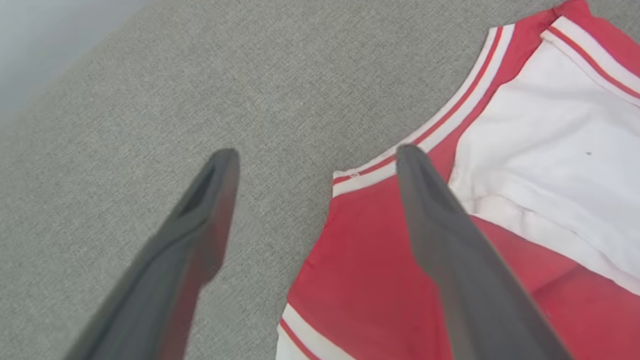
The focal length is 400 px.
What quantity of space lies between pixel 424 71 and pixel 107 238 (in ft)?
0.807

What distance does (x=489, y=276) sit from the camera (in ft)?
0.225

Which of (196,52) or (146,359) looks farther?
(196,52)

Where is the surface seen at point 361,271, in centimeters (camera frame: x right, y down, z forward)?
(2.4, 5.3, 24.0)

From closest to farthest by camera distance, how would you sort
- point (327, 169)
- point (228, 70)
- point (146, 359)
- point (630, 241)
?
point (146, 359) → point (630, 241) → point (327, 169) → point (228, 70)

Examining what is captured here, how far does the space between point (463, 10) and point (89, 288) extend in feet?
1.048

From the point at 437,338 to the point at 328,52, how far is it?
0.196 m

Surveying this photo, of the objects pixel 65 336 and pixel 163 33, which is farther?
pixel 163 33

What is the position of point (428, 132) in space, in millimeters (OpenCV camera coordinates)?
(70, -30, 252)

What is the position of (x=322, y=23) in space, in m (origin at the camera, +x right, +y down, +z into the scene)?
(0.002, -0.117, 0.288)

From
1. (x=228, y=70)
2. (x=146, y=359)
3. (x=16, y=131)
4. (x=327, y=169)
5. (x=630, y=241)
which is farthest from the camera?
(x=16, y=131)

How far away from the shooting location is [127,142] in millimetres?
300

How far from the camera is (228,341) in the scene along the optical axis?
9.96 inches

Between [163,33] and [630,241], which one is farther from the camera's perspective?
[163,33]

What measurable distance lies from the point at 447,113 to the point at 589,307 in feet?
0.431

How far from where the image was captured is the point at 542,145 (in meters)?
0.216

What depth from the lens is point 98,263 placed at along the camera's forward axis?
0.281 m

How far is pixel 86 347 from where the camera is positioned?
0.211ft

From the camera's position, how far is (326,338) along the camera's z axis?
240mm

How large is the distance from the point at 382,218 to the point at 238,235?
0.305ft

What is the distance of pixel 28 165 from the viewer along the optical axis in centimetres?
31.9

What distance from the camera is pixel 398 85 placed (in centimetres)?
26.5

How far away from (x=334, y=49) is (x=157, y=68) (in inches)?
5.66
